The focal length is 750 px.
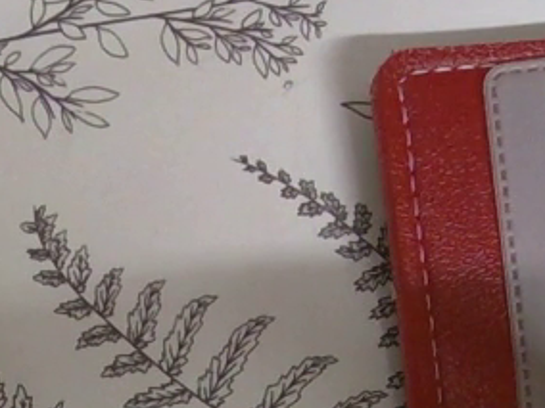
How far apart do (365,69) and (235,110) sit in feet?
0.062

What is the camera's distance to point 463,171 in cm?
10.0

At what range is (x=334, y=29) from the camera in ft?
0.348

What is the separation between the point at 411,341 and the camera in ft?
0.319

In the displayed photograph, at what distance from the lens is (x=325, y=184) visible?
103 mm

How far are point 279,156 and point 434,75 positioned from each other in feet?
0.073

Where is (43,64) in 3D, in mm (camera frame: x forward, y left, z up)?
(99, 31, 19)

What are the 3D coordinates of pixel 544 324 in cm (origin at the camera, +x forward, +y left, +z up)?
(10.0, -3.4, -1.6)

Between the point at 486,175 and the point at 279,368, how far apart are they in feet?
0.119

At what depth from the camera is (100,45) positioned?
100mm

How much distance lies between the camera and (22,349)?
9.3 centimetres

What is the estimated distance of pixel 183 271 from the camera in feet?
0.322

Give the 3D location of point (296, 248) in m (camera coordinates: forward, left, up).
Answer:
(0.101, -0.003, -0.006)

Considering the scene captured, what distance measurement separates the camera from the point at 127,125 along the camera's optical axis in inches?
3.91

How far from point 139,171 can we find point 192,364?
0.087 feet

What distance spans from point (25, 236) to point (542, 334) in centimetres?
6.8

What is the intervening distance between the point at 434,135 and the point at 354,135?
11 mm

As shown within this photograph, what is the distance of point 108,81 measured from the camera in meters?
0.100
